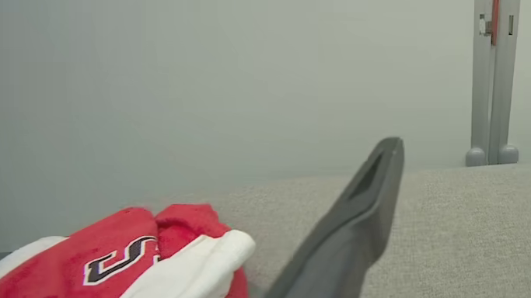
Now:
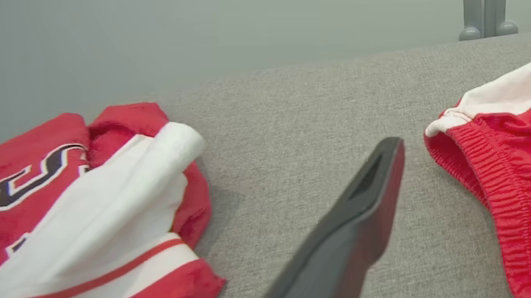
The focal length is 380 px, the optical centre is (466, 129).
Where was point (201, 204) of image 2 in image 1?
[241, 296]
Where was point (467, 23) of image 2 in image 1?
[473, 143]
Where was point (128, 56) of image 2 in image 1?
[177, 150]
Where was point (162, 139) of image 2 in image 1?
[225, 242]
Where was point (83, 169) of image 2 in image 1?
[156, 258]
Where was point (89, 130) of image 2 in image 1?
[157, 224]
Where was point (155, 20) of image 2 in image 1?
[208, 123]
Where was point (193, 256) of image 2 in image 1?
out of view
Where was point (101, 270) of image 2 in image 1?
out of view
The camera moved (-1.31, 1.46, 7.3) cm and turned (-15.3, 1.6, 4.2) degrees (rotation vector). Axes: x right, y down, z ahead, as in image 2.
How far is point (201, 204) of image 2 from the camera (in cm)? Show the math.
In image 1: (241, 296)
Lens distortion: small
Without the rotation = (241, 296) rotated by (15.3, -1.6, -4.2) degrees = (254, 202)
Disparity in x = 254 − 201 = 53 px
Pixels from centre = 254 − 466 = -212 px
Depth = (focal length × move right − pixels from centre × move ahead) ÷ disparity = (380 × (-1.31) − (-212) × 7.3) ÷ 53 = (-497.8 − (-1547.6)) ÷ 53 = 1049.8 ÷ 53 = 19.8 cm
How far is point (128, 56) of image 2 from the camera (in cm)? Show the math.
In image 1: (177, 150)
Lens distortion: too large to triangulate
Estimated depth ≈ 57.1 cm
